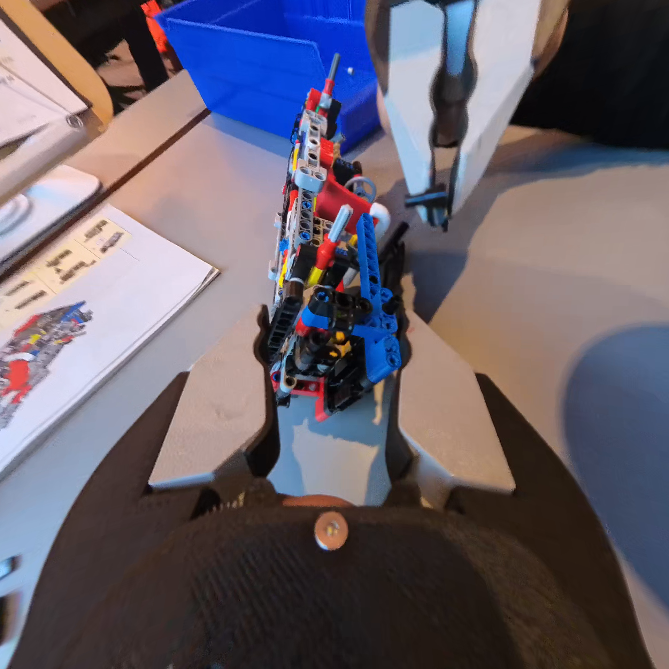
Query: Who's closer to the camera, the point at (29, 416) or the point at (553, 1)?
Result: the point at (553, 1)
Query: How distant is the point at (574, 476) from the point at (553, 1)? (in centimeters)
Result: 22.3 centimetres
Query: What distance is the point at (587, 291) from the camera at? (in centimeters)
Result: 20.7 centimetres
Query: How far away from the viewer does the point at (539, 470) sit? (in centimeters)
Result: 6.3 centimetres
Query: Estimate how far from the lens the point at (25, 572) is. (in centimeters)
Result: 16.5 centimetres
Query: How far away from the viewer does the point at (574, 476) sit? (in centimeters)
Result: 15.5 centimetres
